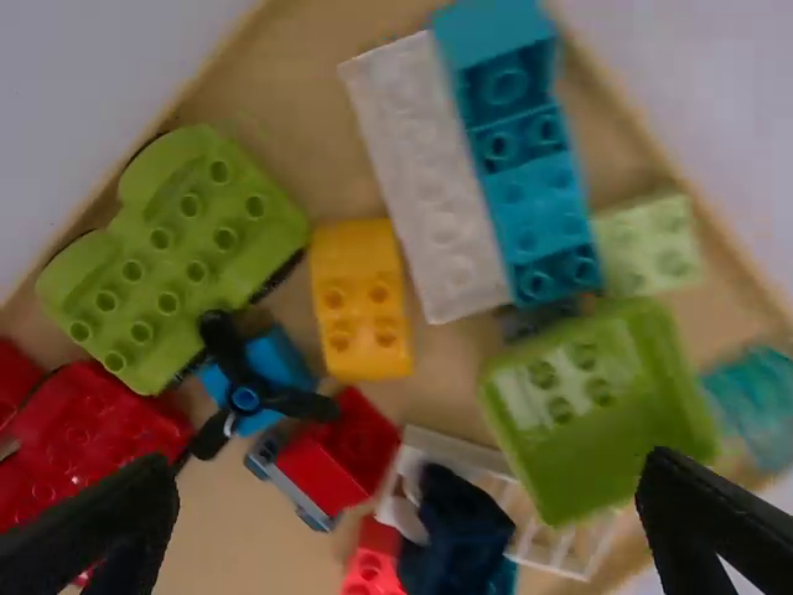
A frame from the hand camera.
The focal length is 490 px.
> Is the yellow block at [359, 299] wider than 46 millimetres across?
No
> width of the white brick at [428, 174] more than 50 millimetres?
No
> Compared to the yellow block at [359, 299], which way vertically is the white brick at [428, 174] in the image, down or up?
Up
